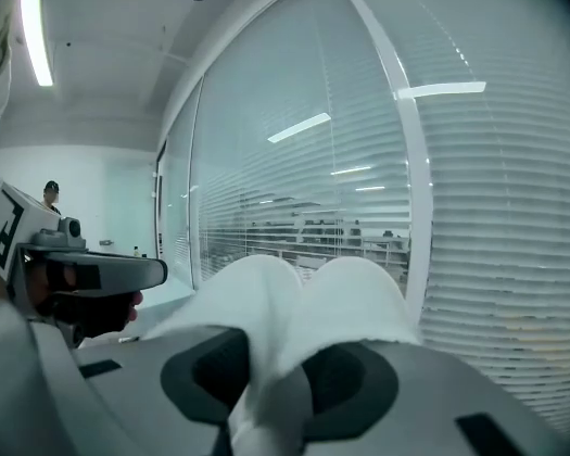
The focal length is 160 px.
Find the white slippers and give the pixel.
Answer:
[299, 296]

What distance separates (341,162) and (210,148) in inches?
27.55

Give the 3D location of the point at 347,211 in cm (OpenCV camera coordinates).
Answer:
(13.6, -3.7, 34.1)

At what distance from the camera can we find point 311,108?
387 millimetres

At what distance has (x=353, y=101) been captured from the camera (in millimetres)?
314

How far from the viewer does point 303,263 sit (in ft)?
1.370

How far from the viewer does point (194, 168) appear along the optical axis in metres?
0.874

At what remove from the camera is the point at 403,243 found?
267 millimetres

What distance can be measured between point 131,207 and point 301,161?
2.852 metres

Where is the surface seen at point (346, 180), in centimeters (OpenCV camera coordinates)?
(13.5, -10.4, 34.1)

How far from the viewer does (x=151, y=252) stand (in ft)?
7.084

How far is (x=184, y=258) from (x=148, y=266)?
3.543 feet

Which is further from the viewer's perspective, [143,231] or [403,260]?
[143,231]

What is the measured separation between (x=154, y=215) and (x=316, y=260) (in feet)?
9.351

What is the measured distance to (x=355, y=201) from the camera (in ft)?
1.081

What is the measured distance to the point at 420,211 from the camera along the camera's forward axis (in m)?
0.236

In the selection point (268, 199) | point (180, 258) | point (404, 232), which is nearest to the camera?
point (404, 232)

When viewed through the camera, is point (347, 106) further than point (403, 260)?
Yes
